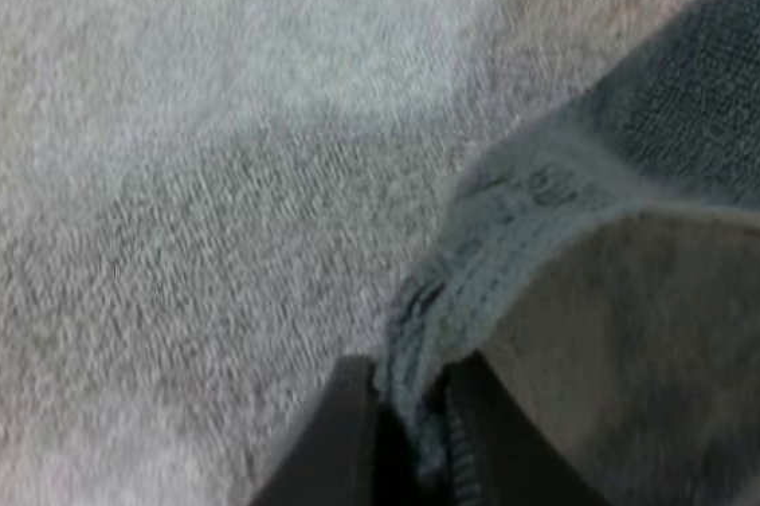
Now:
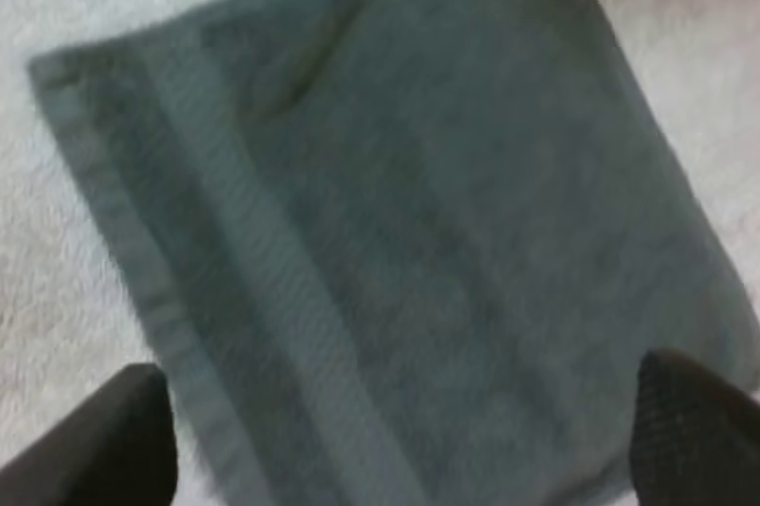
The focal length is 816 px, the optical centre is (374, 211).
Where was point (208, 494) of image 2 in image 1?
out of view
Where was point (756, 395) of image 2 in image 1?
out of view
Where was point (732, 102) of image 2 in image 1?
out of view
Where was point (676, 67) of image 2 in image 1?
out of view
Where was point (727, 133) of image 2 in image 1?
out of view
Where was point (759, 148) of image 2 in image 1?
out of view
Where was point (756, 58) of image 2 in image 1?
out of view
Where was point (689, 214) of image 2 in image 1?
out of view
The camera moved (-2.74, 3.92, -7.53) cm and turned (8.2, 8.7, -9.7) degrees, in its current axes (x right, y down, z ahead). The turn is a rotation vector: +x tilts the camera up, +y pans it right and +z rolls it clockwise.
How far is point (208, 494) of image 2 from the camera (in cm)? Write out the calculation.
In image 1: out of view, so can't triangulate
Depth by eye ≈ 32.0 cm
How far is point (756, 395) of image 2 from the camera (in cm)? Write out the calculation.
In image 1: out of view, so can't triangulate
Depth by eye ≈ 43.4 cm
